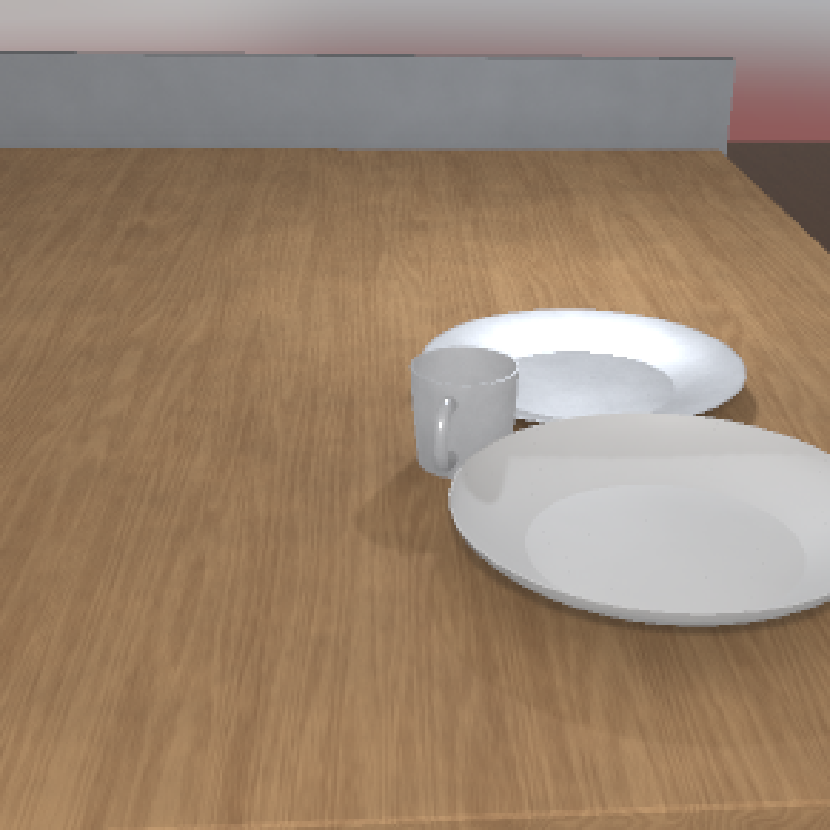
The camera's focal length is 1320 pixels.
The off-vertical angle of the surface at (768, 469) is 58 deg.
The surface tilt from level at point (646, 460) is 28 deg.
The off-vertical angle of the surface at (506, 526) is 64 deg.
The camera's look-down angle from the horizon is 23 deg.
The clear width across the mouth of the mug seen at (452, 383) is 7.2 centimetres.
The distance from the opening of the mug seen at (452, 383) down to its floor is 6.4 centimetres.
